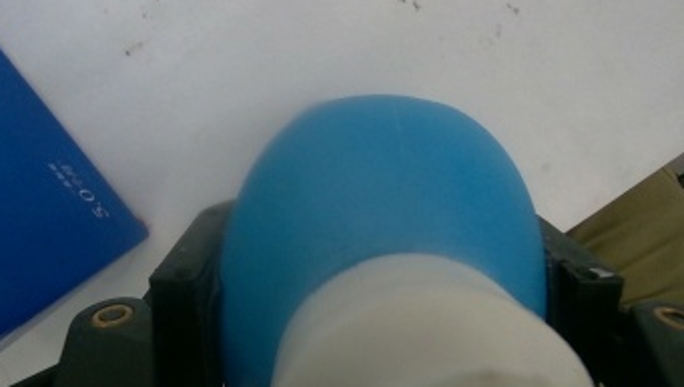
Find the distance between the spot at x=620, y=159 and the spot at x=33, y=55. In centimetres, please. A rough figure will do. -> 32 centimeters
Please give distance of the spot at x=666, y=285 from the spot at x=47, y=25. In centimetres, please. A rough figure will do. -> 48 centimeters
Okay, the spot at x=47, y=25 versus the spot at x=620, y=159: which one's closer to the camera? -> the spot at x=47, y=25
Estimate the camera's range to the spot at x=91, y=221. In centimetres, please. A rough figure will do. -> 19 centimeters
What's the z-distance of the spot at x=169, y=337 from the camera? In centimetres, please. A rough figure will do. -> 7 centimeters
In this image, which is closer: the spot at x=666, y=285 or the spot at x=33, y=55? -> the spot at x=33, y=55
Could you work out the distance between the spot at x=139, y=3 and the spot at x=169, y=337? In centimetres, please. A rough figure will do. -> 20 centimeters
